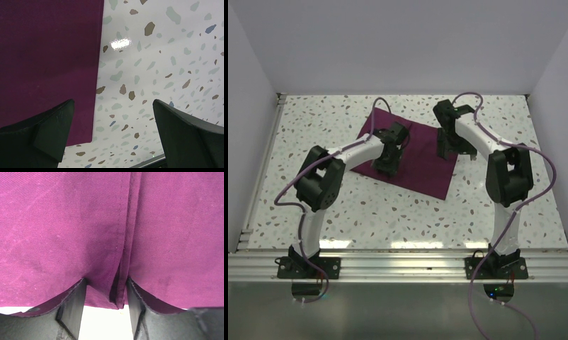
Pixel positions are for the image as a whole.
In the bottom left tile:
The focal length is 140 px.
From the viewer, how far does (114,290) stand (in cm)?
14.0

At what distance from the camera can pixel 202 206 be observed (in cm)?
10.1

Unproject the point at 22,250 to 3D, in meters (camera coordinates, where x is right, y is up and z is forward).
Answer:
(-0.083, 0.006, 0.122)

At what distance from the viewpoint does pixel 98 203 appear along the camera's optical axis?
95mm

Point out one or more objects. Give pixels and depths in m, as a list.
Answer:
- folded hem [120, 277]: 0.131 m
- cloth [63, 224]: 0.105 m

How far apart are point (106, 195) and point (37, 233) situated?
65 mm

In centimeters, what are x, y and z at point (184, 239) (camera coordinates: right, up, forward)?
(5.9, 1.4, 11.2)

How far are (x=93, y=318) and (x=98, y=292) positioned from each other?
6.9 centimetres

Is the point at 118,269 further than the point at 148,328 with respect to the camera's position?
Yes

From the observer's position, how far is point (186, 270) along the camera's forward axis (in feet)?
0.431

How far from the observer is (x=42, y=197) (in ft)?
0.310

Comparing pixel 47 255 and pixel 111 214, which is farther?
pixel 47 255

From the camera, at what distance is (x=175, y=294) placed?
0.152 metres

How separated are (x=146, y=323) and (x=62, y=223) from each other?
0.293 feet

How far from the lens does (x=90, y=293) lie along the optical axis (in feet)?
0.490

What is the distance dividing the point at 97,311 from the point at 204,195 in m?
0.172

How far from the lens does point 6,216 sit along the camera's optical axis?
0.344 ft
